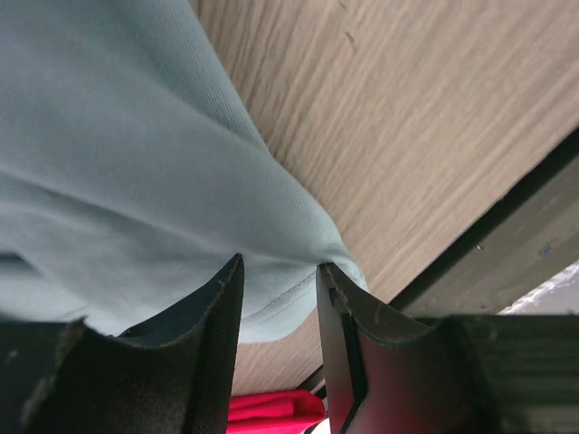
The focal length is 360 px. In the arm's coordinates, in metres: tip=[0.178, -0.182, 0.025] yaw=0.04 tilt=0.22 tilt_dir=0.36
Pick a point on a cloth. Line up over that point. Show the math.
Cloth: at (141, 178)
Where the gripper would land: (279, 251)
Gap right in the picture: about -0.044 m
Gap up in the picture: about 0.044 m
Picture right, in the arm's axes = (cos(yaw), sin(yaw)) = (cos(0.04), sin(0.04)) = (0.999, 0.040)
Picture up, in the arm's axes = (-sin(yaw), cos(yaw)) = (-0.040, 0.999)
Move = gap right * picture right + gap up * picture up = -0.044 * (0.999, 0.040) + 0.044 * (-0.040, 0.999) = (-0.046, 0.042) m
New position = tip + move = (0.178, -0.182) + (-0.046, 0.042) = (0.132, -0.140) m
Length of the move = sqrt((-0.046)^2 + 0.042^2) = 0.062 m
Already lined up (within 0.02 m)? 0.062 >= 0.02, so no
